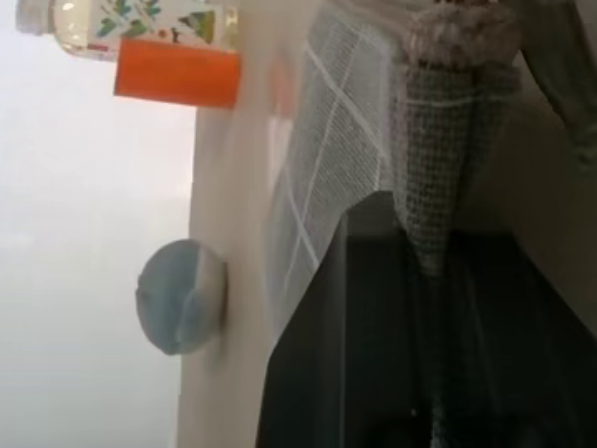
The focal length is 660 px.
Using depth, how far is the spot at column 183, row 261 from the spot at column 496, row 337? 44.1 centimetres
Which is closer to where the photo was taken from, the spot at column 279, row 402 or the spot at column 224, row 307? The spot at column 279, row 402
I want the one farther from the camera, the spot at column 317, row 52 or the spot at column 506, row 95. The spot at column 317, row 52
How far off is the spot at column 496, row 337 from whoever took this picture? 6.5 centimetres
